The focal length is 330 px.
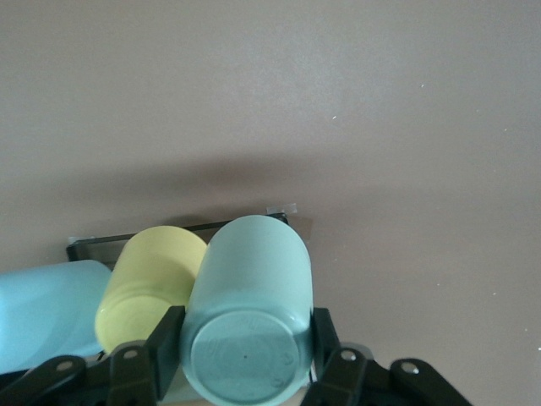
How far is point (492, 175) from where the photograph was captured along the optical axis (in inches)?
13.13

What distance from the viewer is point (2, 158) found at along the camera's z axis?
1.022ft

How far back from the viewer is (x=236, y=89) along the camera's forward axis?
0.998ft

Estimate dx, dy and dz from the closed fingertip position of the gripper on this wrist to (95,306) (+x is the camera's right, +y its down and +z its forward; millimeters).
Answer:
(-122, 17, 78)

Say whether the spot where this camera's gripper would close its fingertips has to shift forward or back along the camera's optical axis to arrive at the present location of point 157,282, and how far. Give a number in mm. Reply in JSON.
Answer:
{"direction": "forward", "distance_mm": 36}

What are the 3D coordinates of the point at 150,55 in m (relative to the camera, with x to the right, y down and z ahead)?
(-0.111, -0.135, 0.294)

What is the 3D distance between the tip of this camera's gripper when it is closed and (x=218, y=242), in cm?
5.2

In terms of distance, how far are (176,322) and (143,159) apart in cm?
21.7

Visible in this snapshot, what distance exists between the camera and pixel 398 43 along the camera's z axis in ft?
0.982

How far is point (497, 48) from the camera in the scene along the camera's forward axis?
0.303 metres

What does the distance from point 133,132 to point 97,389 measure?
0.255 m

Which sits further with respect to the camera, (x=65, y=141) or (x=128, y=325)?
(x=65, y=141)

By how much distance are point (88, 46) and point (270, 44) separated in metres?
0.164

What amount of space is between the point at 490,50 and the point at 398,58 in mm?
87

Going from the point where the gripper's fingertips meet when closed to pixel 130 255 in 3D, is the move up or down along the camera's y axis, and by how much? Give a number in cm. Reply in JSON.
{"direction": "up", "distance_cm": 2.5}

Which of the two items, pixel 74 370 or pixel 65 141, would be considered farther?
pixel 65 141

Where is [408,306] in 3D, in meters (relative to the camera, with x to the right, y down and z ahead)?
(0.153, 0.115, 0.367)

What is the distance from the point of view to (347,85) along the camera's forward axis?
307 mm

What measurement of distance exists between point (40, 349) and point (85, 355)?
0.109 ft

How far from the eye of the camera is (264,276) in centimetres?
14.8

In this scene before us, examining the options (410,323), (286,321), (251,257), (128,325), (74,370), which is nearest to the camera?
(74,370)

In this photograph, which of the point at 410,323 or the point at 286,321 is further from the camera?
the point at 410,323

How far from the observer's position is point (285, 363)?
133 millimetres

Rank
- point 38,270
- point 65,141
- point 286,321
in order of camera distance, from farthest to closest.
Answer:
point 65,141
point 38,270
point 286,321

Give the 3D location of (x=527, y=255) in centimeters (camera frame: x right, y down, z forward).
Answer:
(28.1, 5.6, 35.7)

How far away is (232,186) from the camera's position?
1.069 feet

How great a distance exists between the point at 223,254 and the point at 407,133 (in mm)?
236
